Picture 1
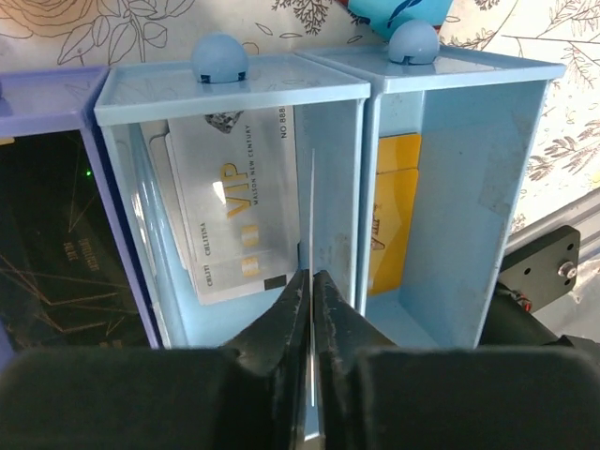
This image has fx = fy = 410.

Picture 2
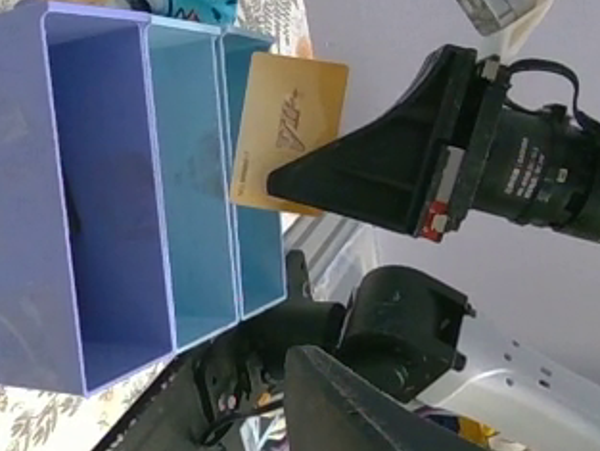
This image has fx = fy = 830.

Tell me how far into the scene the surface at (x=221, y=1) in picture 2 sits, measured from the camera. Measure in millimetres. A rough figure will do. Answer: 559mm
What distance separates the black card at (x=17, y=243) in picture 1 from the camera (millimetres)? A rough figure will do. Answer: 162mm
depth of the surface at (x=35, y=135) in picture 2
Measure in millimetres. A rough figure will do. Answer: 330mm
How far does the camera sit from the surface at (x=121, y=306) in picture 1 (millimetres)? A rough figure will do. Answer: 187mm
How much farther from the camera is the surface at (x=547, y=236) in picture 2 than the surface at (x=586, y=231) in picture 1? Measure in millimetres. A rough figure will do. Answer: 563mm
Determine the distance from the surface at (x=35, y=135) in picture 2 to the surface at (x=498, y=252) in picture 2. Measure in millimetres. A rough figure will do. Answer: 655mm
